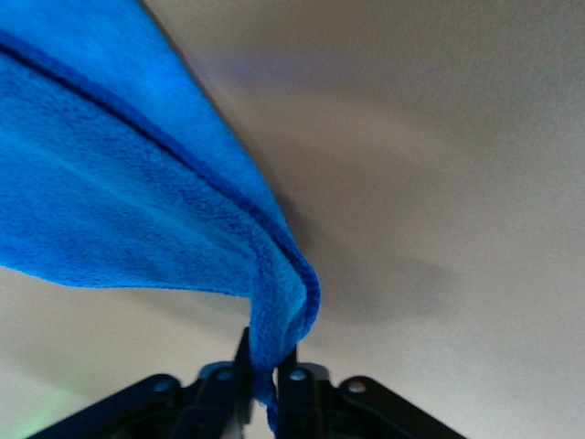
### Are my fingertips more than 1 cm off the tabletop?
Yes.

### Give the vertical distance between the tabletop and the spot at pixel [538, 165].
0.0 cm.

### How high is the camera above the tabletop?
11.2 cm.

